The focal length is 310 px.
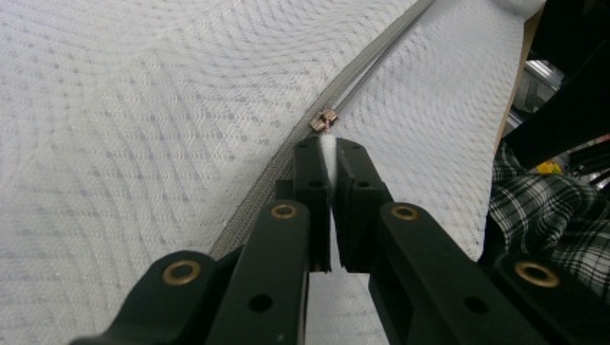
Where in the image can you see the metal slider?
(325, 120)

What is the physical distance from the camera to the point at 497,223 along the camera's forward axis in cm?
25.3

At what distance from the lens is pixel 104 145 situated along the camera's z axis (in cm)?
12.6

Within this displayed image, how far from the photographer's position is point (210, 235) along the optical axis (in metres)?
0.115

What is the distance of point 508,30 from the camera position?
0.233 meters

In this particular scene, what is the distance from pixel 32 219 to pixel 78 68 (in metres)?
0.067

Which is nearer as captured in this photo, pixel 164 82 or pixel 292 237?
pixel 292 237

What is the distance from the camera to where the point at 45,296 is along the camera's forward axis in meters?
0.103

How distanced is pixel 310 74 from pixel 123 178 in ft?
0.317

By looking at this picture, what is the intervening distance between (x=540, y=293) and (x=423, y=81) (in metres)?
0.162

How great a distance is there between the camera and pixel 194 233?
115 mm

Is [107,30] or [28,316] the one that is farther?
[107,30]

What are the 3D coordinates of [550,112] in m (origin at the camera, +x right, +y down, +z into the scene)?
(0.316, -0.077, 0.399)

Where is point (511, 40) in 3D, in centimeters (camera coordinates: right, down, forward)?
(15.2, -9.8, 22.9)

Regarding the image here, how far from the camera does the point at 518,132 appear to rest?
44.4 cm

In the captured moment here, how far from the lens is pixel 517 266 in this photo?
0.199 ft

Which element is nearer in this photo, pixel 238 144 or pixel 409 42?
pixel 238 144
